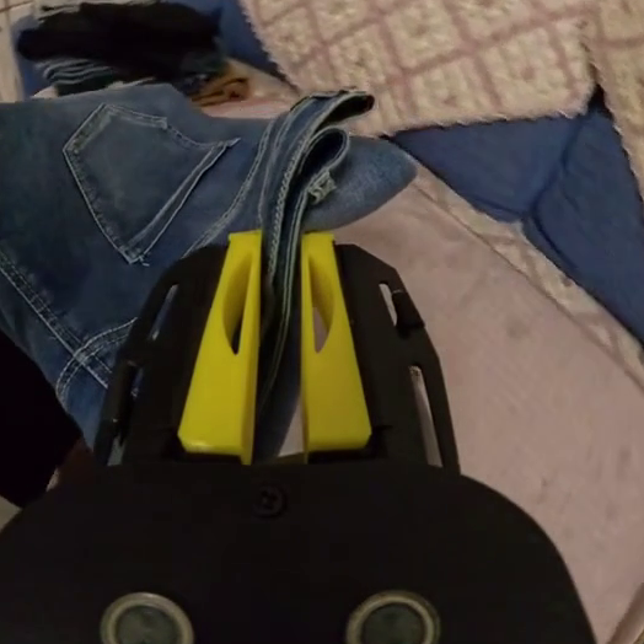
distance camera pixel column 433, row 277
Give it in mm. 471 mm.
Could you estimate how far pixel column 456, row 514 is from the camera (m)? 0.053 m.
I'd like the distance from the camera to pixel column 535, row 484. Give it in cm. 34.4 cm.
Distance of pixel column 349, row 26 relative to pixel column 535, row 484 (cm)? 88.6 cm.
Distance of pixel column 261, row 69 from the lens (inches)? 30.1 in.
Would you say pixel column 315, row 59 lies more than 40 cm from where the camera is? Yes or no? Yes.
